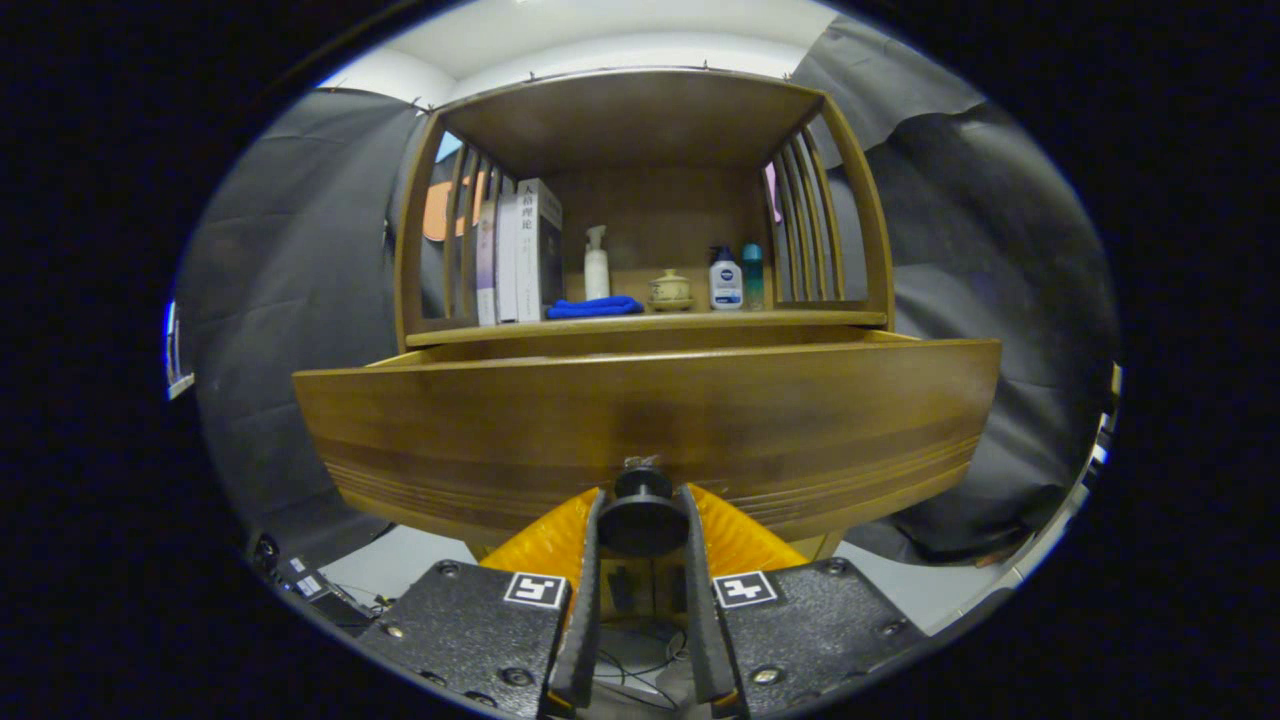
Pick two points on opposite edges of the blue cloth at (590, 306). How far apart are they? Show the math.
Physical size ≈ 14.0 cm
Endpoints: (548, 310), (639, 303)
Size in pixels = √((639 − 548)² + (310 − 303)²) = 91 px
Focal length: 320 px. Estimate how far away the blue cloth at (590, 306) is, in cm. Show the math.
Distance from the camera = focal length × physical size / size in pixels = 320 × 14.0 / 91 = 49.2 cm
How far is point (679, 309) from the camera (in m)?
0.549
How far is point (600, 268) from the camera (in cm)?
55.9
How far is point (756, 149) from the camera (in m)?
0.440
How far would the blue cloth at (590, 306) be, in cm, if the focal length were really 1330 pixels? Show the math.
Distance from the camera = focal length × physical size / size in pixels = 1330 × 14.0 / 91 = 204.6 cm
